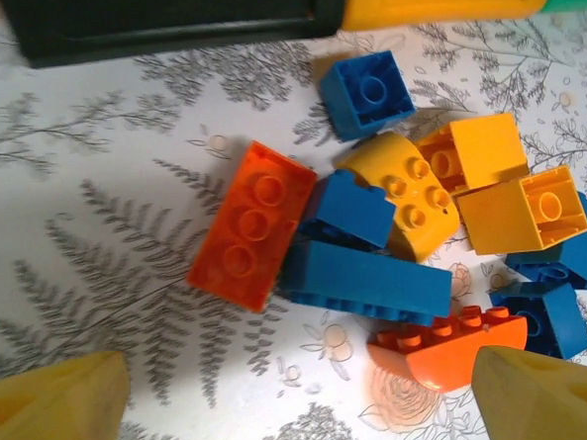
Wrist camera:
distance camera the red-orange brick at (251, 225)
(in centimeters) 15.7
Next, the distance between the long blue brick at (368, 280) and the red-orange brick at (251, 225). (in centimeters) 5.1
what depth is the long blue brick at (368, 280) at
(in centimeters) 14.7
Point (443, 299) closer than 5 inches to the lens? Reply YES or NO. NO.
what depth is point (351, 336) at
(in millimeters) 175
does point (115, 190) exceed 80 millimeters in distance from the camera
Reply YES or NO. YES.
